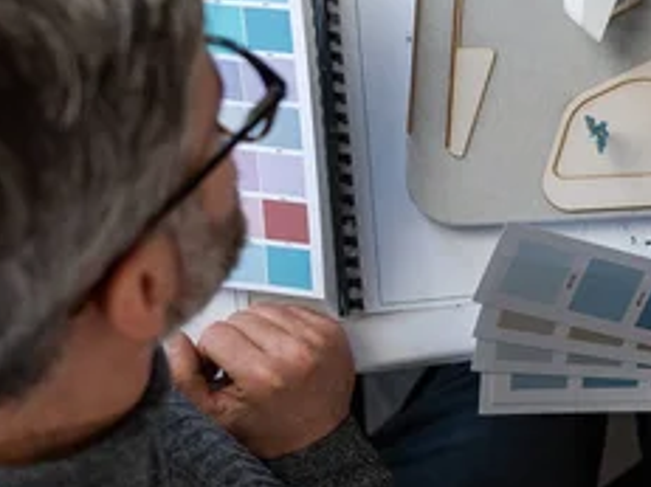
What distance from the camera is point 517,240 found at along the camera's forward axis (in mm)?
1016

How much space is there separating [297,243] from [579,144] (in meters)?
0.23

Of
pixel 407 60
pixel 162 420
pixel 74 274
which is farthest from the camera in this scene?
pixel 407 60

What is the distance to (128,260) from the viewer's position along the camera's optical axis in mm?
742

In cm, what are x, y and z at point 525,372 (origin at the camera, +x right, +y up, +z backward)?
(15, -10, -111)

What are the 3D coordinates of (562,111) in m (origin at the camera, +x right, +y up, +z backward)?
(0.19, 0.10, -1.12)

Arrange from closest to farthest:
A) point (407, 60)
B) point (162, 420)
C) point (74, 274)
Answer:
point (74, 274) → point (162, 420) → point (407, 60)

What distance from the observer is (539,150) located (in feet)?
3.67

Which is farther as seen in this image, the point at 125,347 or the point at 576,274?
the point at 576,274

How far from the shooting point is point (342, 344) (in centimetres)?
111

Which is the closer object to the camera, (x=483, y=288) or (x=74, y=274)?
(x=74, y=274)

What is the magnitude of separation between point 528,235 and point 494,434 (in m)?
0.31

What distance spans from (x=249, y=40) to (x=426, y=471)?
16.7 inches

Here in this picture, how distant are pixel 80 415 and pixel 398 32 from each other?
463 mm

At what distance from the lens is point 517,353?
3.61ft

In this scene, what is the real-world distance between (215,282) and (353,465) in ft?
1.04

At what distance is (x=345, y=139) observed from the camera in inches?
45.3

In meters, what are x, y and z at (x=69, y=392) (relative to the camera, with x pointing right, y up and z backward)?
(-0.14, -0.08, -0.81)

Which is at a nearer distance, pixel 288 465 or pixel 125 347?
pixel 125 347

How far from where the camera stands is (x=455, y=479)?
1.26 m

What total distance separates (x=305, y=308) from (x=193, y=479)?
0.76 feet

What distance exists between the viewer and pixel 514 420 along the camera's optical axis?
4.16 feet

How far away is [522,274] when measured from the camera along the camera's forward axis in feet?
3.42
